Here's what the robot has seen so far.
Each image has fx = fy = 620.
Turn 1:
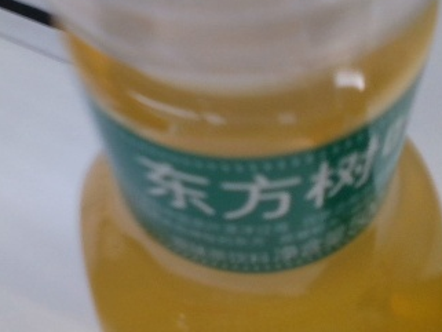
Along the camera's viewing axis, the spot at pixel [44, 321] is 0.233 meters out.
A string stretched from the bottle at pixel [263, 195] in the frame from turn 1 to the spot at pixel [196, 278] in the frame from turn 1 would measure 0.049 meters.
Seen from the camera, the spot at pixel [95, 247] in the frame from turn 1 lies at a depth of 0.253 meters.
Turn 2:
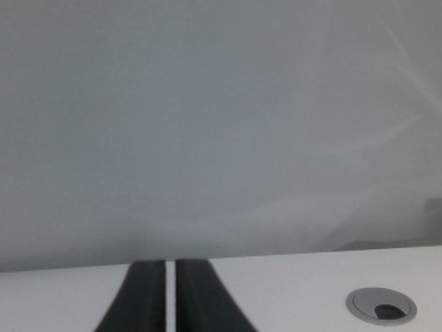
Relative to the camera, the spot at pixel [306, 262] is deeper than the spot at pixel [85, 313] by 0.094 meters.
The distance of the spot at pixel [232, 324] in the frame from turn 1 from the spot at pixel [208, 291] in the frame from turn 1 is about 0.021 meters.
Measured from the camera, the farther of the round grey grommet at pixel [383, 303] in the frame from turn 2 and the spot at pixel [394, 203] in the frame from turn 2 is the spot at pixel [394, 203] in the frame from turn 2.
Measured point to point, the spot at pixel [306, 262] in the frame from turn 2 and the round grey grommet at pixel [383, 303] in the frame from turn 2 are 0.093 meters apart.
